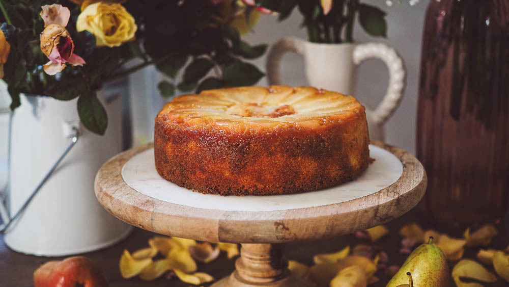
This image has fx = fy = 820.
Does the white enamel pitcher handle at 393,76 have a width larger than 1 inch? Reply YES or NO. YES.
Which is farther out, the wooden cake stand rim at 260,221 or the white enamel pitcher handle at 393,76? The white enamel pitcher handle.
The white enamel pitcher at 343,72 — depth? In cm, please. Approximately 106.4 centimeters.
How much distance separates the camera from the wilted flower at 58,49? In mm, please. Approximately 843 millimeters.
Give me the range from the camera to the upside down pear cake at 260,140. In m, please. Approximately 0.796 meters.
